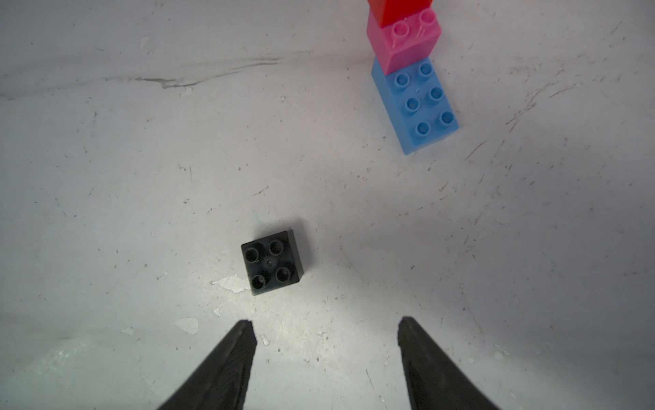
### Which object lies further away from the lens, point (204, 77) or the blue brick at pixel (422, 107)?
point (204, 77)

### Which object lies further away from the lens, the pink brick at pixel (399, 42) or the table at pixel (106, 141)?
the table

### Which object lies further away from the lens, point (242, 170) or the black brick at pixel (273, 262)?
point (242, 170)

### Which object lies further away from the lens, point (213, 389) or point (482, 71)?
point (482, 71)

